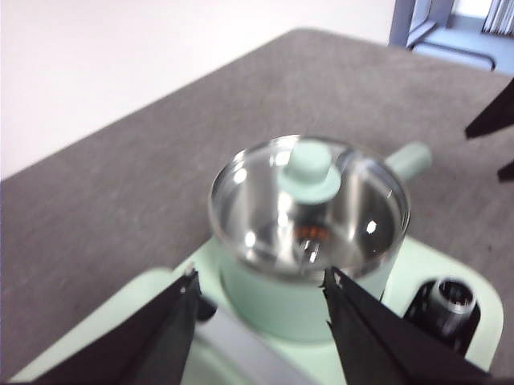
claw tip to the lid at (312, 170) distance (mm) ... 140
